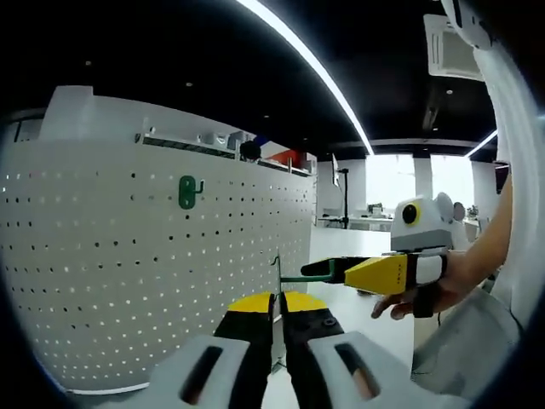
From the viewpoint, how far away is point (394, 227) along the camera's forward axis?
0.626 ft

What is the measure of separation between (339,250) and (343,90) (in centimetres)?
284.9

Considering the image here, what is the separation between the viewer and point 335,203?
197.76 inches

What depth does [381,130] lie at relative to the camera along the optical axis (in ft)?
12.145

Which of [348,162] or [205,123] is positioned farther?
[348,162]

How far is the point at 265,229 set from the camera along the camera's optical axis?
35.7 cm

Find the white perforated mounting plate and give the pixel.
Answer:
(111, 256)

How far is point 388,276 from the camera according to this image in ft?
0.349

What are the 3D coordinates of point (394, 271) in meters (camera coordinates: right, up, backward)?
(0.090, -0.047, -0.107)

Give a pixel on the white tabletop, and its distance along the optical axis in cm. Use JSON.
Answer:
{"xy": [358, 314], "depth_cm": 39.9}

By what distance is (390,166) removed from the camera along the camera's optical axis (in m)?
4.658

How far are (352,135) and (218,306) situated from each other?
482.4cm

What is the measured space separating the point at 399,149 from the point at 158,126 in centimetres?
597.7

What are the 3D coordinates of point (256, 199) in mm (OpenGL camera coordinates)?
(-33, 16, -334)

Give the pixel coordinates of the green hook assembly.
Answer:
(292, 279)

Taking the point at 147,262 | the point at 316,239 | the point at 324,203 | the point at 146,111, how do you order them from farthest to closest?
the point at 324,203 > the point at 146,111 > the point at 316,239 > the point at 147,262

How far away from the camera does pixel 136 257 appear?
165mm

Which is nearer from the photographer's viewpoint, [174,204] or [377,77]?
[174,204]

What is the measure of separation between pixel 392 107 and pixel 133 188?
4.100 m

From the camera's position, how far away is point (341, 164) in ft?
17.950
